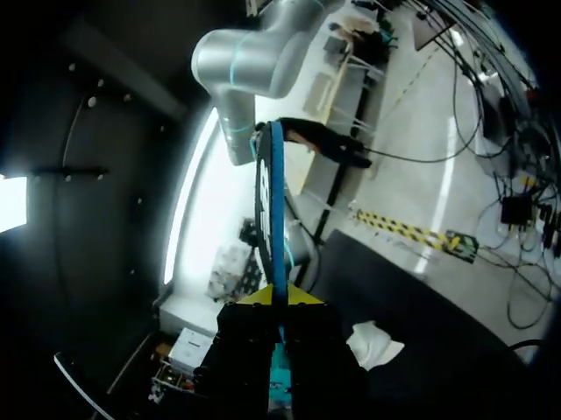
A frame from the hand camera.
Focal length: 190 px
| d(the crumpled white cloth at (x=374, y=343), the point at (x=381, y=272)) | 0.22 m |
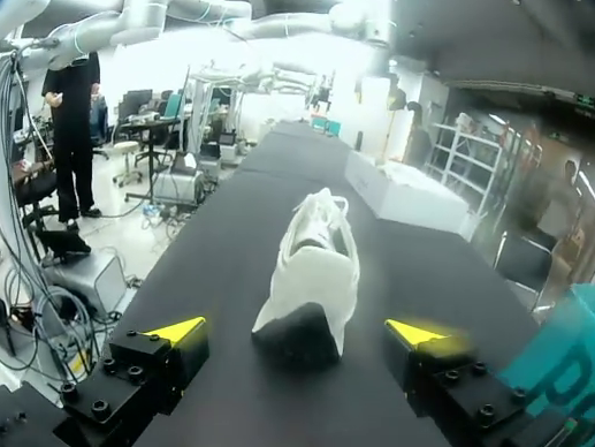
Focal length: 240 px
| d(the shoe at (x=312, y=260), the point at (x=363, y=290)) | 0.18 m |
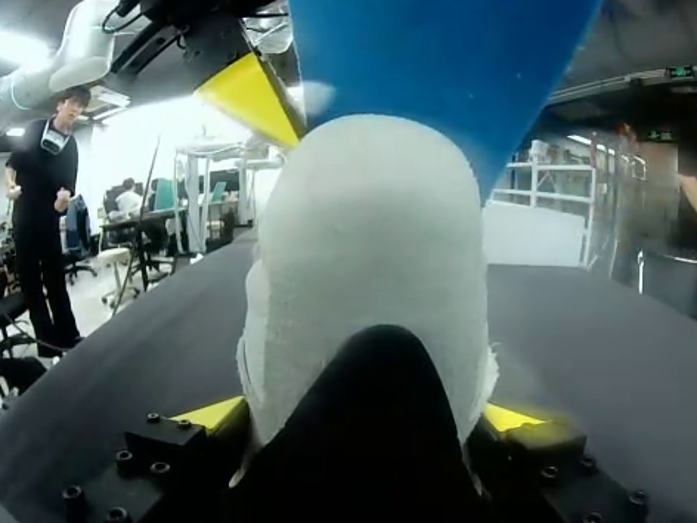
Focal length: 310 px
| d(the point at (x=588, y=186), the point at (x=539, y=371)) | 3.72 m |
